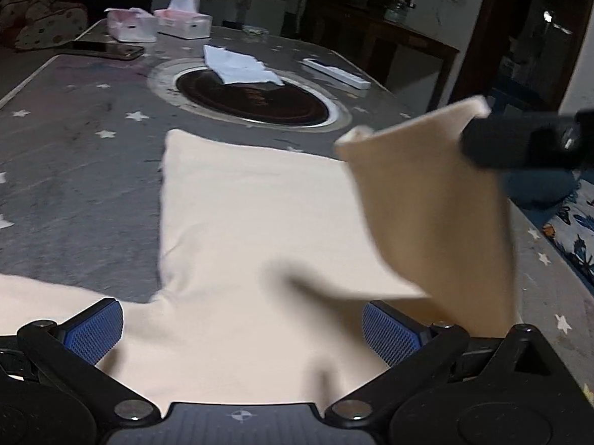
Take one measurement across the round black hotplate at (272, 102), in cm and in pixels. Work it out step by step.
True span ≈ 23.5 cm
Opposite edges: (176, 86), (328, 112)
Span in pixels = sqrt((328 - 176)^2 + (112 - 86)^2) = 154 px
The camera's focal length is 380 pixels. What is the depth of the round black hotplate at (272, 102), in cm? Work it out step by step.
Depth = focal length * true span / span in pixels = 380 * 23.5 / 154 = 58.0 cm
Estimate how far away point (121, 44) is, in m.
0.650
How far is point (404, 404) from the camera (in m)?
0.057
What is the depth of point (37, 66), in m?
2.460
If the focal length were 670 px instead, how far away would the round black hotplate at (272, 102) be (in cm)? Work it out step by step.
Depth = focal length * true span / span in pixels = 670 * 23.5 / 154 = 102.2 cm
